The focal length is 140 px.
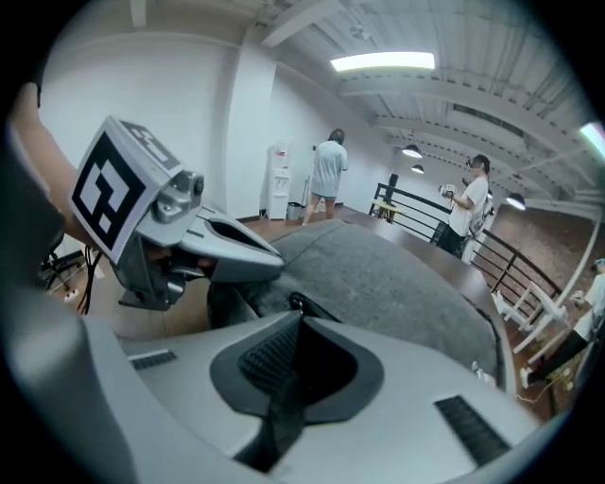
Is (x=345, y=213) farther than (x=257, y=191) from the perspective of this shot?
Yes

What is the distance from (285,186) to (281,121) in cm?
118.1

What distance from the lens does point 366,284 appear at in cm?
13.0

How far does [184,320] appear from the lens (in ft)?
0.536

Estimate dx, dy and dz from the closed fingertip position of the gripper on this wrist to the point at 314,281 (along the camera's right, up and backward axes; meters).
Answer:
(0.018, 0.012, -0.030)

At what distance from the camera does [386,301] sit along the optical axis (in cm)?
11.5

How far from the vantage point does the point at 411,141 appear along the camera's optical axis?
13.003 ft

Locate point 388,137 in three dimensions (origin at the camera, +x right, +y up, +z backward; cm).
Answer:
(334.7, 398.1, -427.6)

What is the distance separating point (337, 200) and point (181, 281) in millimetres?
4203

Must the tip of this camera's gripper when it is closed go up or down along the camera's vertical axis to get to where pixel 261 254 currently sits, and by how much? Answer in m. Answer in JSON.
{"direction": "up", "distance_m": 0.038}

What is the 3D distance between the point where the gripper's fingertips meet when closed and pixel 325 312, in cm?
2.7

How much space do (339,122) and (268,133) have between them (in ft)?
6.185

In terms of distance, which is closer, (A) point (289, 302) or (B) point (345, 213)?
(A) point (289, 302)

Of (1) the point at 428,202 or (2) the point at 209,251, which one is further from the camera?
(1) the point at 428,202

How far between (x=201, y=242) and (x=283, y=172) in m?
2.376

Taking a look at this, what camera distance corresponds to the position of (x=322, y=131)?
8.569 feet

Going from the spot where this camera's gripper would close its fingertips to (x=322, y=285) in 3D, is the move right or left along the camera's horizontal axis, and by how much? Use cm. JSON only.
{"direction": "right", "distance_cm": 2.6}

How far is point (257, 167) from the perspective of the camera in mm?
1986

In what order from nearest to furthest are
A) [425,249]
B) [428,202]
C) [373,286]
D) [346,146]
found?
1. [373,286]
2. [425,249]
3. [428,202]
4. [346,146]

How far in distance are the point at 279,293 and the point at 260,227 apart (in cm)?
229.9

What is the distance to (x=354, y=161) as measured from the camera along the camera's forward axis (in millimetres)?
3688

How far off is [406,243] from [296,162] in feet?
8.669

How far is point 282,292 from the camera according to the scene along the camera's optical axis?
0.436 ft

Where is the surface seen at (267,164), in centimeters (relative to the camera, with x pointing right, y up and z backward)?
(-61.9, 131.6, -223.9)

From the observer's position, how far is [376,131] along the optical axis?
144.47 inches

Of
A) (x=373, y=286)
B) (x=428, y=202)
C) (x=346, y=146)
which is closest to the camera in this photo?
(x=373, y=286)

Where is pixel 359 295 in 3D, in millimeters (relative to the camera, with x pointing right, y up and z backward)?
(52, -51, -119)
